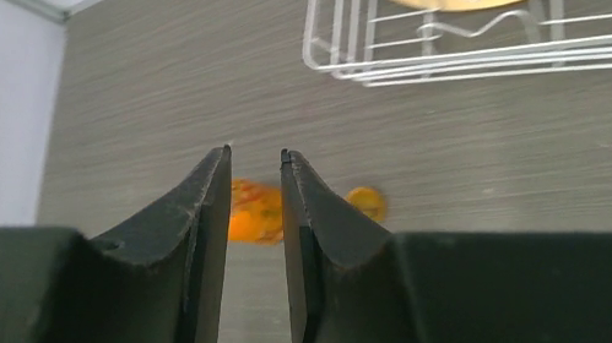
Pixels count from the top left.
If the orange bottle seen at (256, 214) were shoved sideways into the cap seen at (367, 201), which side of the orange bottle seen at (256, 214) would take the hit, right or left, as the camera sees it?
right
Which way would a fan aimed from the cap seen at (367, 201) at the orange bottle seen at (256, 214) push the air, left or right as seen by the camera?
left
